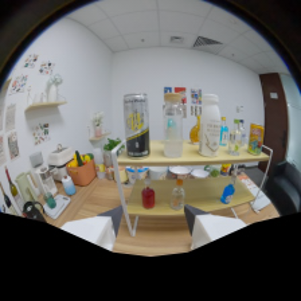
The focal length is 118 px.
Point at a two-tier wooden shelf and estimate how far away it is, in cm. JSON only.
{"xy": [202, 160], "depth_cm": 24.4}
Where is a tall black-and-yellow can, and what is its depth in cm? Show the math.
Pixel: (136, 125)
Endpoints: (135, 94), (138, 156)
Apparent size = √((138 - 135)² + (156 - 94)²) = 62 px
Physical size ≈ 13.3 cm
Depth = focal length × physical size / apparent size = 118 × 13.3 / 62 = 25.3 cm
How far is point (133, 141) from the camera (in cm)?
25.0
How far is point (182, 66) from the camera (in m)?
1.650
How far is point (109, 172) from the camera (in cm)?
75.0
